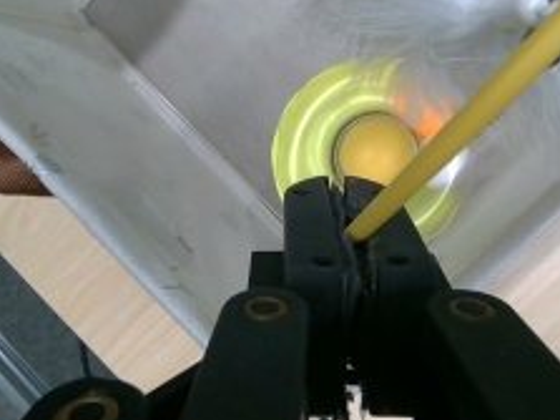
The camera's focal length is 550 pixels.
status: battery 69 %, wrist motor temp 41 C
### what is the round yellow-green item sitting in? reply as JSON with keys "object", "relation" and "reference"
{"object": "round yellow-green item", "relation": "in", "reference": "grey bin"}

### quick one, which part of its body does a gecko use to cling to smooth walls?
A gecko clings to smooth walls with the tiny hair-like structures on its toe pads.

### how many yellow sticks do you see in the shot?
Just one

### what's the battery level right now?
The battery is at 69 %.

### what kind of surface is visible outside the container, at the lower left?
Light wood-look surface

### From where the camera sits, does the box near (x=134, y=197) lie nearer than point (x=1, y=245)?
yes

